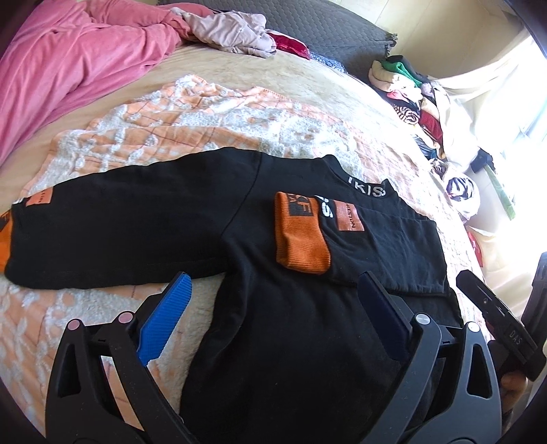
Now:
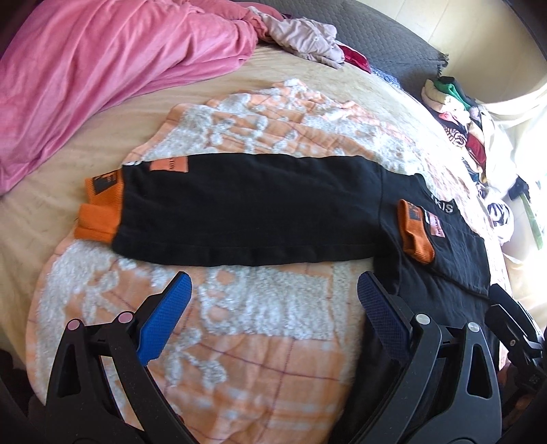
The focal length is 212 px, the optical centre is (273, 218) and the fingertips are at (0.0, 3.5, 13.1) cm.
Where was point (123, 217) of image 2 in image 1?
[11, 250]
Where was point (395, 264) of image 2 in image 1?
[238, 285]
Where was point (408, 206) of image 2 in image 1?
[287, 199]
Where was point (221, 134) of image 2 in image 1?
[84, 156]
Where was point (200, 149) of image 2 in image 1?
[66, 175]
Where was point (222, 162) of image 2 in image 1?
[74, 186]
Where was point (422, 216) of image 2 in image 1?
[317, 208]
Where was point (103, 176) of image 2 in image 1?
[2, 216]
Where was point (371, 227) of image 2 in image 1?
[210, 237]
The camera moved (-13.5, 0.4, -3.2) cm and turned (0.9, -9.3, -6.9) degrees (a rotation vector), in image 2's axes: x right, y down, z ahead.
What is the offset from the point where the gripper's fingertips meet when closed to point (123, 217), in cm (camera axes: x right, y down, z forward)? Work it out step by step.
In image 1: (11, 250)
Lens distortion: too large to triangulate
Depth ≈ 15.8 cm
Right of the camera ≈ -13.6 cm
Down from the camera ≈ -0.1 cm
Offset = (right, down, depth) − fingertips = (-13.6, -0.1, 15.8) − (0.0, 3.5, 13.1) = (-13.6, -3.6, 2.7) cm
Would the fingertips close on that exact spot? no
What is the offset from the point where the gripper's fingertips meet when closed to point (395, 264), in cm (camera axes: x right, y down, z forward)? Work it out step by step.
In image 1: (238, 285)
Lens distortion: too large to triangulate
Depth ≈ 19.0 cm
Right of the camera ≈ 12.8 cm
Down from the camera ≈ 4.8 cm
Offset = (right, down, depth) − fingertips = (12.8, 4.8, 19.0) − (0.0, 3.5, 13.1) = (12.8, 1.3, 5.9) cm
Would the fingertips close on that exact spot? no
